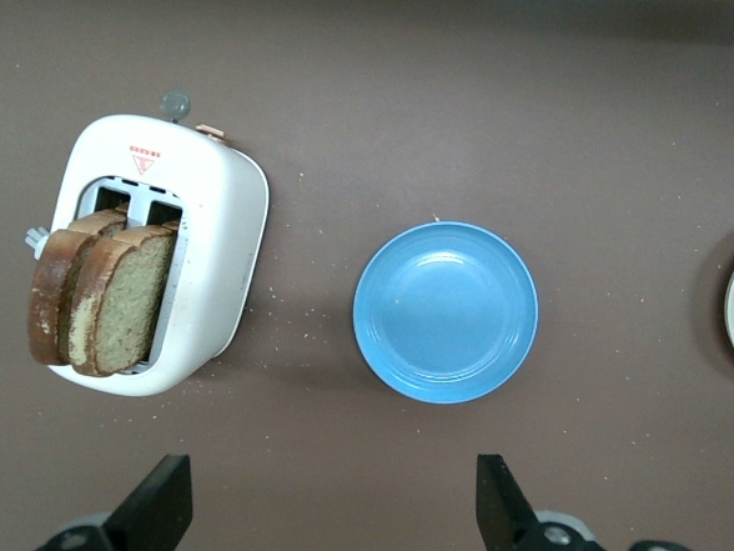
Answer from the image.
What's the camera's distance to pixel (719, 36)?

~52.0 centimetres

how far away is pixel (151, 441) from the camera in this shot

~55.3 centimetres

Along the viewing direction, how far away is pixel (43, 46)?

~50.8 centimetres

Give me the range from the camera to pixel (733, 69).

~52.3 centimetres

